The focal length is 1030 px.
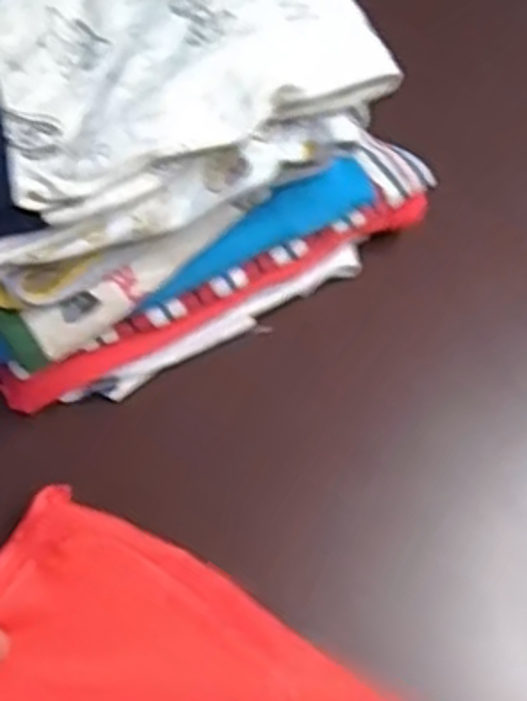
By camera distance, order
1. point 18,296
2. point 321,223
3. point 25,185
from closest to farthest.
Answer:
point 25,185, point 18,296, point 321,223

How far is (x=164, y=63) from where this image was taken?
0.516 meters

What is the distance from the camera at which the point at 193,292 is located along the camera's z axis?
1.988 ft

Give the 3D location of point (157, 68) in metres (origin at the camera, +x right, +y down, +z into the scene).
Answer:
(-0.053, -0.141, 0.514)

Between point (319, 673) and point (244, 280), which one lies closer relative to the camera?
point (319, 673)

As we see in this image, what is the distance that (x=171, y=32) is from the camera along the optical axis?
530mm

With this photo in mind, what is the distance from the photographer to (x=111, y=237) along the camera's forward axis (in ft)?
1.712

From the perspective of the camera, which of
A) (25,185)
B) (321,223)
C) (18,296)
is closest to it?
(25,185)

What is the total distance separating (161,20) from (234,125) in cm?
7.9

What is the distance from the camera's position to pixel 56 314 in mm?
557

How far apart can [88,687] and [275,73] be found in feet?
1.127

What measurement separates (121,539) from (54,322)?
13.3 cm

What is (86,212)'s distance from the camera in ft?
1.651

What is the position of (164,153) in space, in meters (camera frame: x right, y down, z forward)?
(-0.048, -0.096, 0.500)

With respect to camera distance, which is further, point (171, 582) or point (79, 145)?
point (171, 582)

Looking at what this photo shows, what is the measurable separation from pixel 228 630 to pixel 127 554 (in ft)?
0.239

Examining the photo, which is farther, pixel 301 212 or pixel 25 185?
pixel 301 212

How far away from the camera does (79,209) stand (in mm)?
501

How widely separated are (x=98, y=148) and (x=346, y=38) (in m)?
0.138

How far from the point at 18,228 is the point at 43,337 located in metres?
0.076

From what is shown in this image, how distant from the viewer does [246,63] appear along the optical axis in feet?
1.656

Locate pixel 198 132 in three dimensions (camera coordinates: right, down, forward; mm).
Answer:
(-32, -106, 501)

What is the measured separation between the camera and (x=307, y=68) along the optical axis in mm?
509
